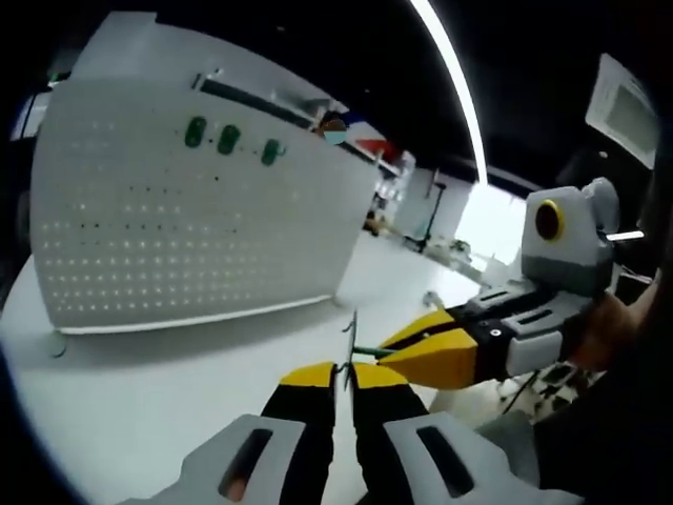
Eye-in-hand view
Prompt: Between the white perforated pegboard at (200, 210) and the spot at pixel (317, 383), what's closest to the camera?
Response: The spot at pixel (317, 383)

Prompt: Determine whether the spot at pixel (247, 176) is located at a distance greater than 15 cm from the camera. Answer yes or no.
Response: Yes

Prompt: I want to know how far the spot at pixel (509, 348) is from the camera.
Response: 7.6 cm

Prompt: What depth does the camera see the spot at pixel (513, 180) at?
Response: 379.6 cm

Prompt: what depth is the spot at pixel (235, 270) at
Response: 36.8 cm

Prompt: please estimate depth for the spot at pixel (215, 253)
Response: 32.5 cm

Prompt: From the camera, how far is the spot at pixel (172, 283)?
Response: 28.3 cm

